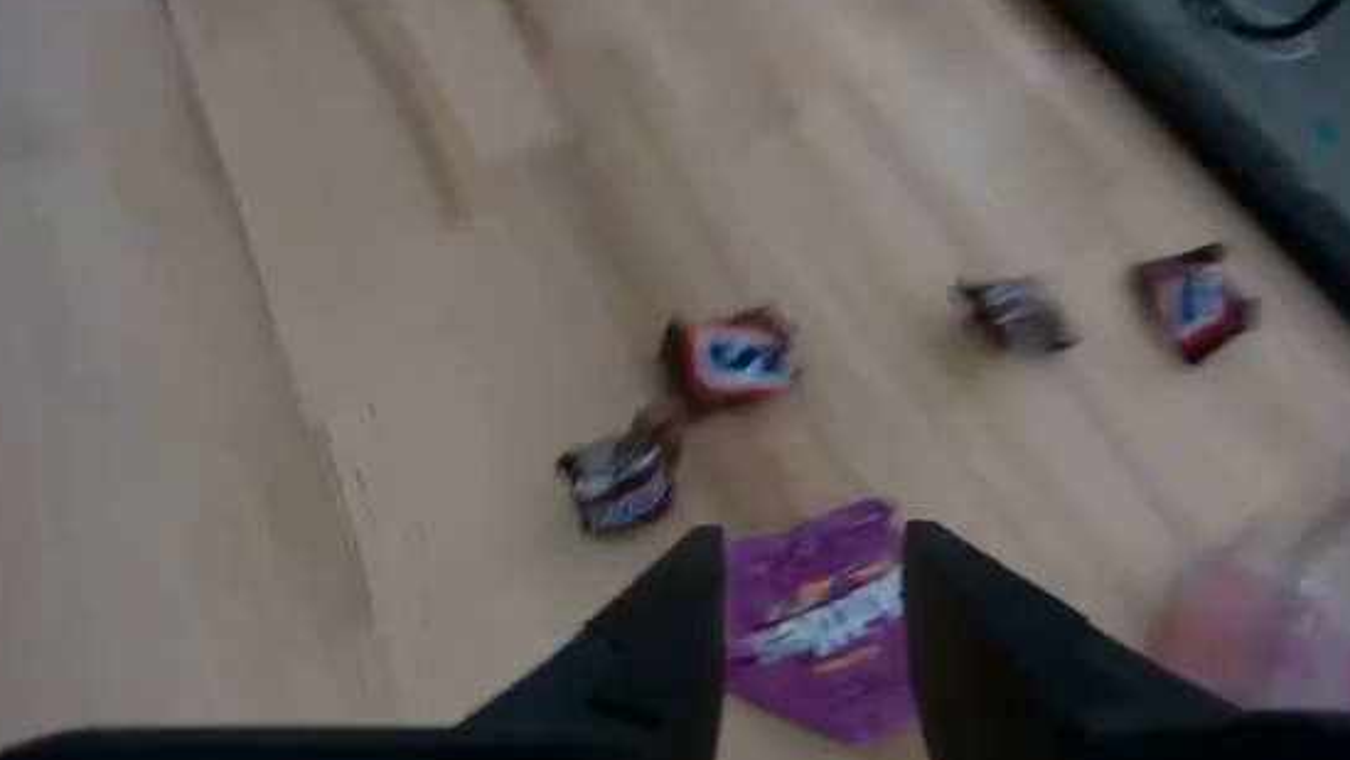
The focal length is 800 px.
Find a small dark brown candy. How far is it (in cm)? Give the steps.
Location: (1014, 313)
Endpoints: (1014, 279), (1014, 350)
Span in the image = 350 - 279 = 71 px
Real span: about 2.7 cm
Distance = focal length * real span / span in the image = 800 * 2.7 / 71 = 30.4 cm
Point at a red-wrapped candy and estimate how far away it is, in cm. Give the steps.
Location: (1198, 311)
Endpoints: (1170, 256), (1223, 345)
Span in the image = sqrt((1223 - 1170)^2 + (345 - 256)^2) = 104 px
Real span: about 4.1 cm
Distance = focal length * real span / span in the image = 800 * 4.1 / 104 = 31.5 cm
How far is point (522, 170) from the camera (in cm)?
33.0
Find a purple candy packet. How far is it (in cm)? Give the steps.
Location: (817, 638)
Endpoints: (807, 522), (825, 733)
Span in the image = sqrt((825 - 807)^2 + (733 - 522)^2) = 212 px
Real span: about 6.6 cm
Distance = focal length * real span / span in the image = 800 * 6.6 / 212 = 24.9 cm
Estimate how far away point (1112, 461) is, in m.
0.292
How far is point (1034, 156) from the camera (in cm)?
35.8
